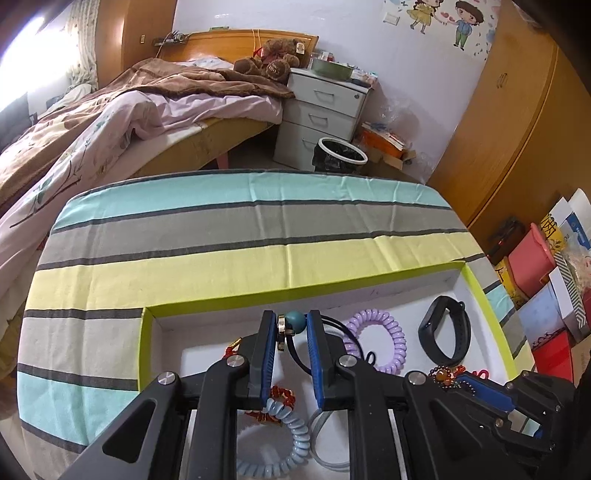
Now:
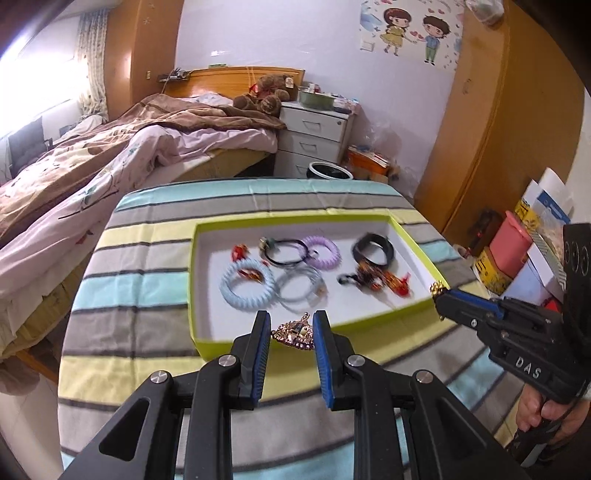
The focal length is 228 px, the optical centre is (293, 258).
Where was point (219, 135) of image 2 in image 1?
[215, 101]
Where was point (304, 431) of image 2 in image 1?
out of view
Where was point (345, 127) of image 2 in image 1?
[363, 102]
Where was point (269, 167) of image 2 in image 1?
[270, 139]
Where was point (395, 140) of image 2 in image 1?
[412, 122]
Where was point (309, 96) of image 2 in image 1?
[323, 63]
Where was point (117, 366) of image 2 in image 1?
out of view
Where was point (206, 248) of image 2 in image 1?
[175, 341]
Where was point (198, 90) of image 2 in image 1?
[197, 54]
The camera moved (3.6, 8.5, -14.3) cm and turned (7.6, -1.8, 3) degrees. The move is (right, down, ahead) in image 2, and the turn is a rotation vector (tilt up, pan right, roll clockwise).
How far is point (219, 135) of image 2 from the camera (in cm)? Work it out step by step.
Same point in image 1: (215, 101)
Lens distortion: too large to triangulate
Depth by eye ≈ 86.3 cm
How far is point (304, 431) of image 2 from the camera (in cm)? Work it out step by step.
Same point in image 1: out of view, so can't triangulate
Depth by eye ≈ 13.8 cm
